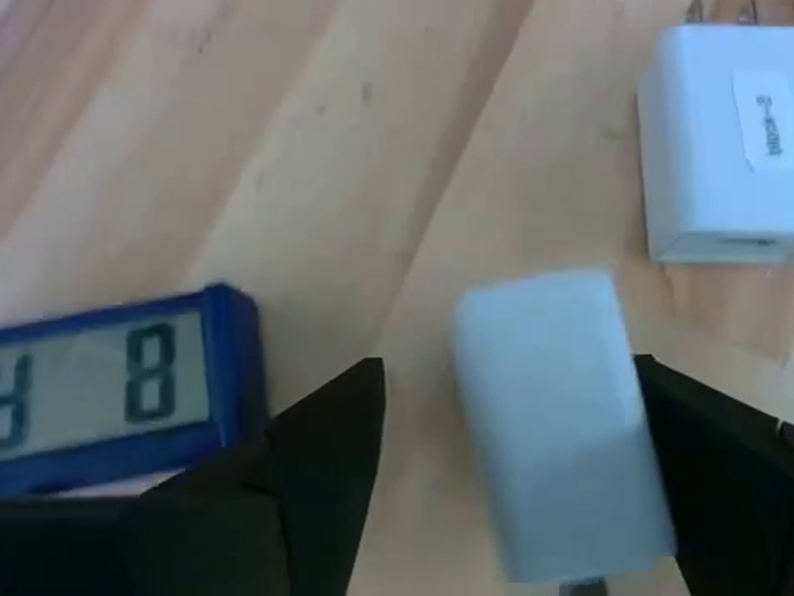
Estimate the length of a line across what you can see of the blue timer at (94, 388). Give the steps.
Actual span ≈ 3.4 cm
Opposite edges: (80, 316), (113, 479)
Apparent span = √((113 − 80)² + (479 − 316)²) = 166 px
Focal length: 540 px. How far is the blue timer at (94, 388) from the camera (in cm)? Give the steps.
Depth = focal length × actual span / apparent span = 540 × 3.4 / 166 = 11.1 cm
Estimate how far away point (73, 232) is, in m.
0.13
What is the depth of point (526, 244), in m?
0.13
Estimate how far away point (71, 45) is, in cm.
13.8
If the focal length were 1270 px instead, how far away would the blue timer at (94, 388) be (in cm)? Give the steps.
Depth = focal length × actual span / apparent span = 1270 × 3.4 / 166 = 26.0 cm
